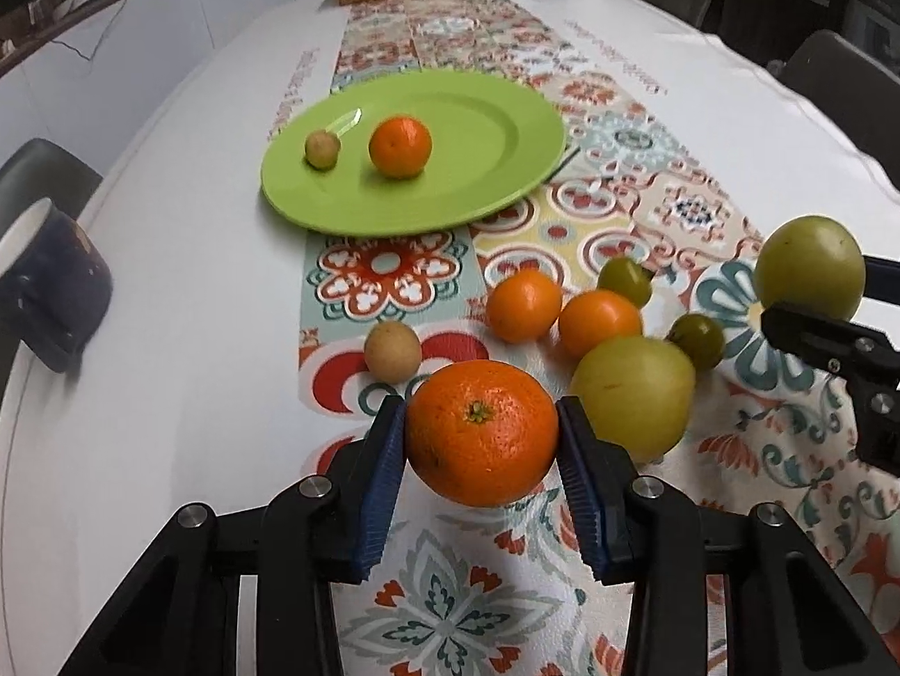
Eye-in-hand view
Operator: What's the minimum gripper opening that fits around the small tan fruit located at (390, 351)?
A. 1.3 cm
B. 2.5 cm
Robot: B
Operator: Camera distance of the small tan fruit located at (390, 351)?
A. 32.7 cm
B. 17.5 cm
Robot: B
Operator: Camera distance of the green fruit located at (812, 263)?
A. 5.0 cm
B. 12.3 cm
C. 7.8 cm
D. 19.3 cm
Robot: B
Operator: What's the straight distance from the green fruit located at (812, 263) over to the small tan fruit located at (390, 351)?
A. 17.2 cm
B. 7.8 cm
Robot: A
